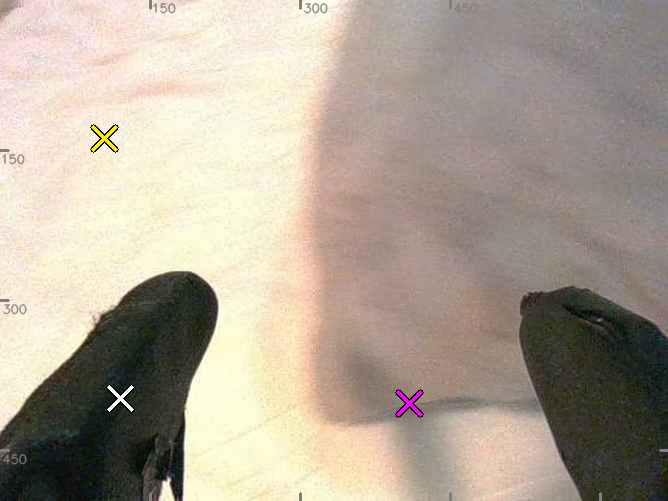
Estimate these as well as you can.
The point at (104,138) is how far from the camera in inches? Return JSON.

{"result_in": 17.3}

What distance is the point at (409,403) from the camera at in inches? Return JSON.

{"result_in": 8.3}

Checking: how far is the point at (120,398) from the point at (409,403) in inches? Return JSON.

{"result_in": 6.5}

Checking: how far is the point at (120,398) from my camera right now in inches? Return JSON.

{"result_in": 2.5}

